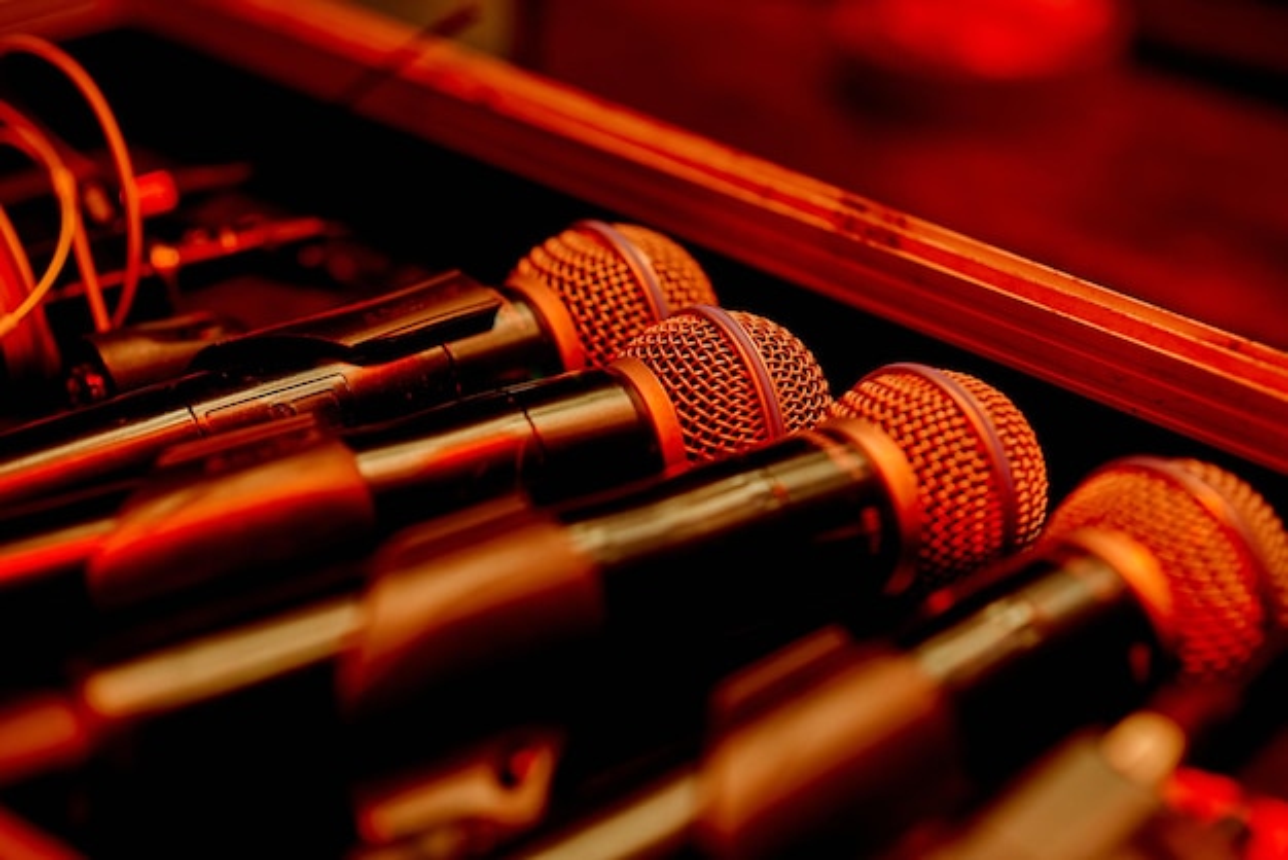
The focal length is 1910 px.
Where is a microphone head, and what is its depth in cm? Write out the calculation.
Position in the image: (957, 463)
Edge pixels: (902, 363), (1009, 554)
Size in pixels = √((1009 - 902)² + (554 - 363)²) = 219 px
Physical size ≈ 5.3 cm
Distance from the camera = focal length × physical size / size in pixels = 1910 × 5.3 / 219 = 46.2 cm
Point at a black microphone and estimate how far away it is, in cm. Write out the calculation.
Position in the image: (717, 548)
Edge pixels: (346, 653), (1038, 455)
Size in pixels = √((1038 - 346)² + (653 - 455)²) = 720 px
Physical size ≈ 16.1 cm
Distance from the camera = focal length × physical size / size in pixels = 1910 × 16.1 / 720 = 42.7 cm
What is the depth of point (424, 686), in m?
0.390
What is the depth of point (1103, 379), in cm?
50.5
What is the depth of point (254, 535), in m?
0.412
